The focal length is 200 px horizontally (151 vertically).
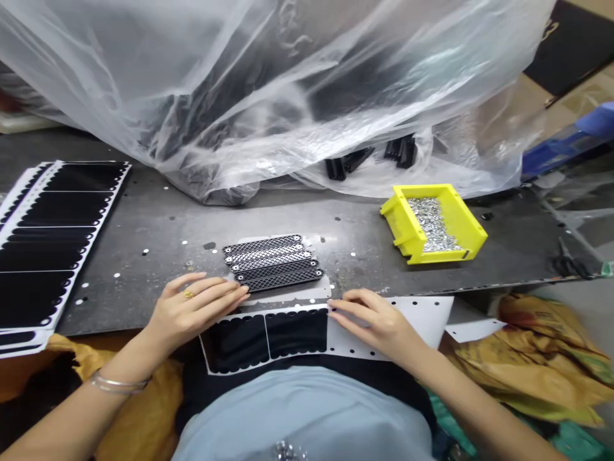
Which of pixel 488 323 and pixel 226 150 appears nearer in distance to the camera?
pixel 226 150

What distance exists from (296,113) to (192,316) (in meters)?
0.45

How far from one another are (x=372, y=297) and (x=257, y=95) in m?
0.43

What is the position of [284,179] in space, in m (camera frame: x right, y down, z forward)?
(-0.052, -0.147, 0.445)

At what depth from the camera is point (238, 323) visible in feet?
1.33

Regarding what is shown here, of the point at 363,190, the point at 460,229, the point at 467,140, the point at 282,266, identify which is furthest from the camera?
the point at 467,140

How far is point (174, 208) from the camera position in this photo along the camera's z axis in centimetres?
38.3

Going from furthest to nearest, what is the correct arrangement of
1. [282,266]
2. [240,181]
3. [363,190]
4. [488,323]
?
[488,323]
[363,190]
[240,181]
[282,266]

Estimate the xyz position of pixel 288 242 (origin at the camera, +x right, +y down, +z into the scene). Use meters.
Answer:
(-0.033, 0.028, 0.346)

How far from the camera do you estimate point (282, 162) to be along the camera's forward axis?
0.35m

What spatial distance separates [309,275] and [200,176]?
0.984ft

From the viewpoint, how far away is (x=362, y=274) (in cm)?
36.7

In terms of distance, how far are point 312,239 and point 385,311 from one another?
0.19 metres

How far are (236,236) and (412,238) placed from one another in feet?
1.00

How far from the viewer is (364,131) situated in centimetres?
33.9

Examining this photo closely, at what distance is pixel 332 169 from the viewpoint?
445 millimetres

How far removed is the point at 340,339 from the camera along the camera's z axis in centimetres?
35.6

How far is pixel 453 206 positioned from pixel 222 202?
43.0 centimetres

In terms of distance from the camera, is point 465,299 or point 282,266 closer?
point 282,266

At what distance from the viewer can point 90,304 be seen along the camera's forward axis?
0.922 feet

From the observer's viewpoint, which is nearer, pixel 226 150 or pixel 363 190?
pixel 226 150

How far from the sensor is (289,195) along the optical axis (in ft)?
1.45

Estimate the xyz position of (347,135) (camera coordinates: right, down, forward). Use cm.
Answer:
(6.5, -20.6, 34.3)
